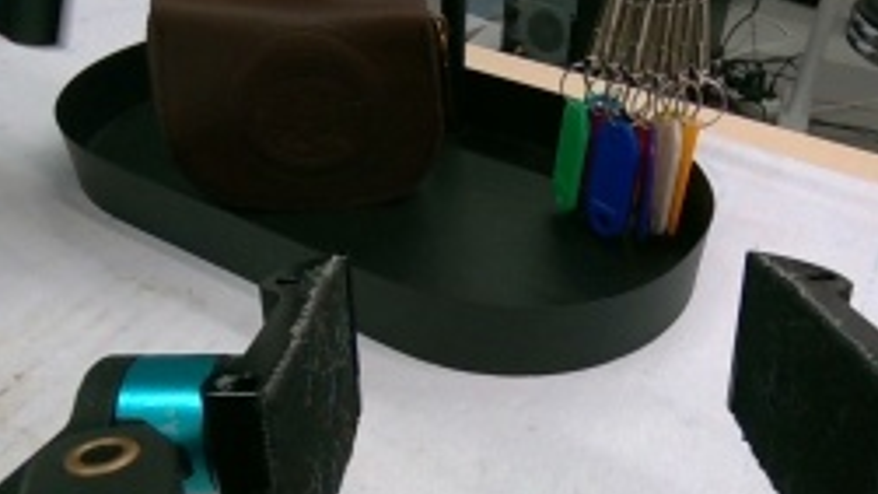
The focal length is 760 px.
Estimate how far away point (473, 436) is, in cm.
23.3
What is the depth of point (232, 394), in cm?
7.9
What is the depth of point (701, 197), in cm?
29.3
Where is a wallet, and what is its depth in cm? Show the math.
Pixel: (292, 92)
Endpoints: (152, 98), (442, 98)
Span in pixels = 442 - 152 = 290 px
True span ≈ 10.8 cm
Distance from the camera = focal length · true span / span in pixels = 760 · 10.8 / 290 = 28.3 cm
